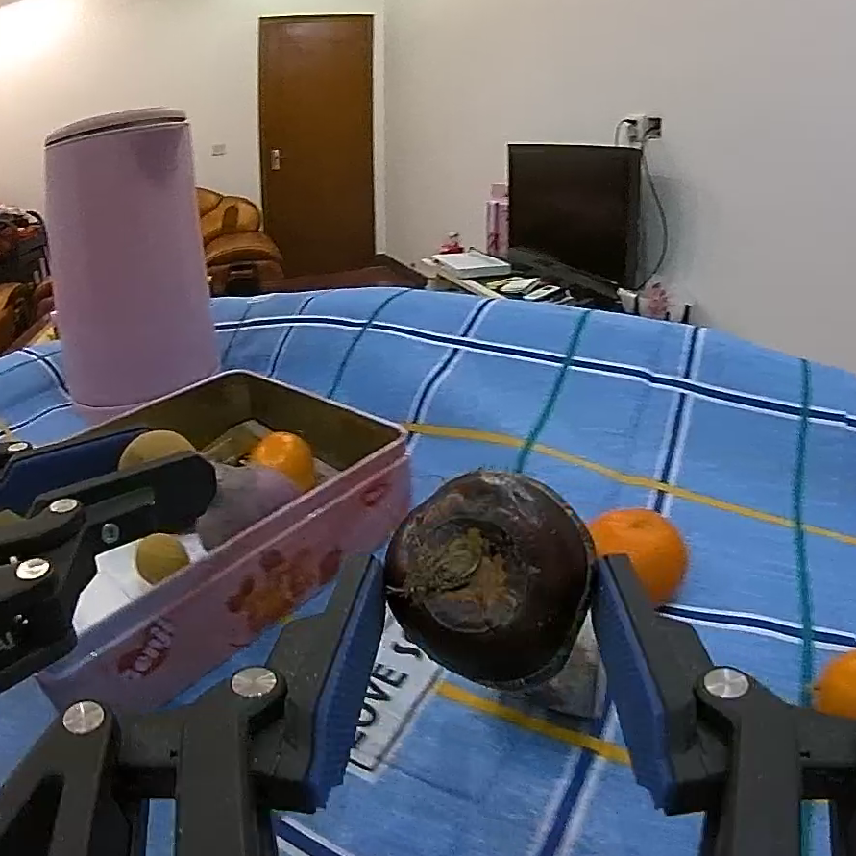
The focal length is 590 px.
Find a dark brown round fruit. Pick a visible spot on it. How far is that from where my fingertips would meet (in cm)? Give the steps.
Where the fingertips would meet: pixel (489, 579), depth ≈ 12.9 cm
Dark brown round fruit: pixel (490, 563), depth ≈ 11.1 cm
Forward = object depth - fingertip depth = 11.1 - 12.9 = -1.8 cm
Right of the fingertips ≈ 0.0 cm
Down from the fingertips ≈ -0.8 cm
Straight-line distance = √(forward² + right² + down²) = √((-1.8)² + 0.0² + (-0.8)²) = 2.0 cm
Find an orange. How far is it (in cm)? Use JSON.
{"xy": [650, 542], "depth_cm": 22.7}
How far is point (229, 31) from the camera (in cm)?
331.0
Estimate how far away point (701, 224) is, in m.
1.578
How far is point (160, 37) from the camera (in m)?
3.105
